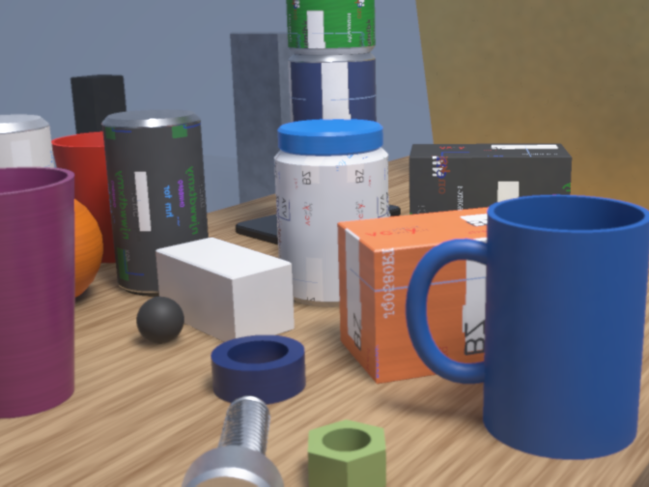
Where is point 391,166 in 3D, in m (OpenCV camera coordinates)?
(0.082, -0.094, 1.066)

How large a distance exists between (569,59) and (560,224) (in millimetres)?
398

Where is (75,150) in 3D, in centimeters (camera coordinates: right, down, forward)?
(-18.5, -6.9, 66.2)

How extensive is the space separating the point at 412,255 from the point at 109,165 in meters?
0.250

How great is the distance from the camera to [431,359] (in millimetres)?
406

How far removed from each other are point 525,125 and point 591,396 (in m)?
0.509

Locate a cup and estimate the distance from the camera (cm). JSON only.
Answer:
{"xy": [7, 285], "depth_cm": 41.4}

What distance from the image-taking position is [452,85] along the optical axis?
90.0 centimetres

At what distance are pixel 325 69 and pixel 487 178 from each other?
0.153 meters

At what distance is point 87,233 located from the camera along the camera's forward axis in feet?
1.903

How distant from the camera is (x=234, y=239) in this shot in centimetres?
75.6

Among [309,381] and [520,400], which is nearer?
[520,400]

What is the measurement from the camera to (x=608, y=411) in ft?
1.222

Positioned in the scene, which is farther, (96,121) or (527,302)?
(96,121)

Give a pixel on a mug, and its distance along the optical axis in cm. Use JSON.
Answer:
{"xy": [551, 322], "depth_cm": 36.2}

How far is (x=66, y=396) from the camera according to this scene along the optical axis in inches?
17.85

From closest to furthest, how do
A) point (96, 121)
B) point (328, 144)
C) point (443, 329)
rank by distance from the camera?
point (443, 329) < point (328, 144) < point (96, 121)

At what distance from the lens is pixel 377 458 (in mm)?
356

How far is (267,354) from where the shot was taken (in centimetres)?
47.6

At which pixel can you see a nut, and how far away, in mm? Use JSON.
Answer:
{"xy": [350, 464], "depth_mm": 350}
